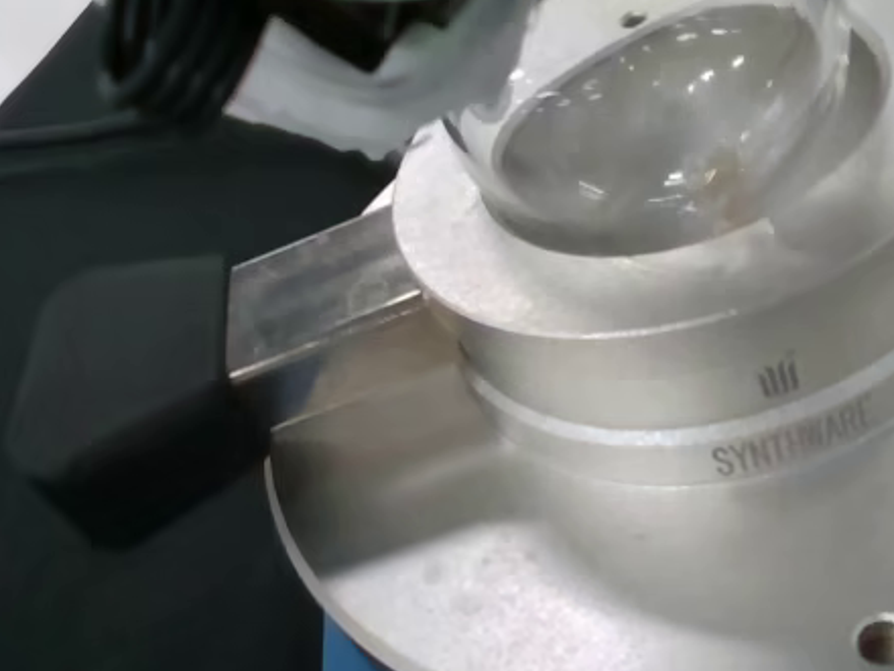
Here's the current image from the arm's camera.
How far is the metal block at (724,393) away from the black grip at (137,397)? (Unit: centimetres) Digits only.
7.7
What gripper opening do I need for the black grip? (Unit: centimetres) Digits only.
3.1
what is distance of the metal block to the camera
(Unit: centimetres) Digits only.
14.3
